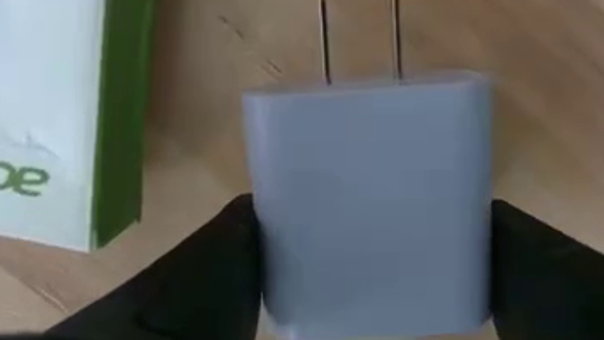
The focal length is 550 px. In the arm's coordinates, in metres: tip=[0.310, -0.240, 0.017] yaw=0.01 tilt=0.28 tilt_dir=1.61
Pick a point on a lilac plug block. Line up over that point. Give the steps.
Lilac plug block: at (367, 199)
Going straight down, the gripper lands at: (373, 223)
Error right in the image ≈ -0.002 m
Error up in the image ≈ 0.008 m
Image right, in the arm's axes = (cos(yaw), sin(yaw)) = (cos(0.01), sin(0.01)) = (1.000, 0.010)
Image up, in the arm's axes = (-sin(yaw), cos(yaw)) = (-0.010, 1.000)
Move = error right × image right + error up × image up = -0.002 × (1.000, 0.010) + 0.008 × (-0.010, 1.000) = (-0.002, 0.008) m
New position = tip + move = (0.310, -0.240) + (-0.002, 0.008) = (0.308, -0.232) m
Distance to move = √((-0.002)² + 0.008²) = 0.008 m
Lined up already (within 0.02 m)? 0.008 < 0.02, so yes
